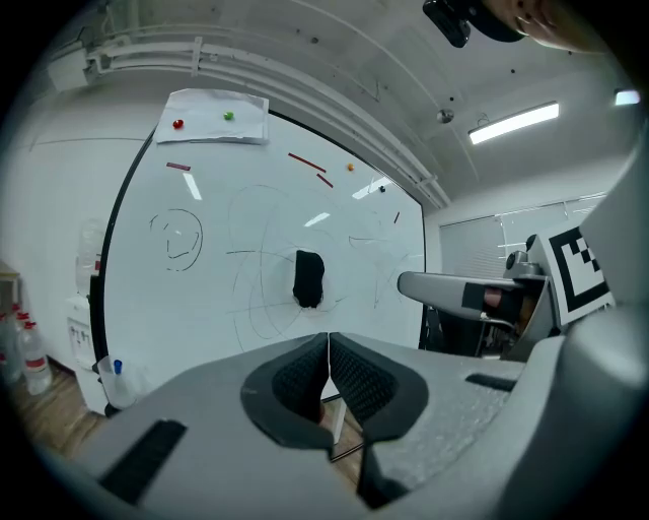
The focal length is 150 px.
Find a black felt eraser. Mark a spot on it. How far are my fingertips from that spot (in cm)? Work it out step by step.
Where the fingertips would meet: pixel (336, 329), depth ~ 11.0 cm
Black felt eraser: pixel (309, 266), depth ~ 36.0 cm
Forward = object depth - fingertip depth = 36.0 - 11.0 = 25.0 cm
Right of the fingertips ~ -4.5 cm
Down from the fingertips ~ -3.5 cm
Total distance = sqrt(forward**2 + right**2 + down**2) = sqrt(25.0**2 + (-4.5)**2 + (-3.5)**2) = 25.6 cm
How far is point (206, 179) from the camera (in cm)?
27.9
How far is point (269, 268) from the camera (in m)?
0.35
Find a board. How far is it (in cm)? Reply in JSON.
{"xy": [213, 222], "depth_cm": 28.8}
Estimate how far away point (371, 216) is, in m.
0.55
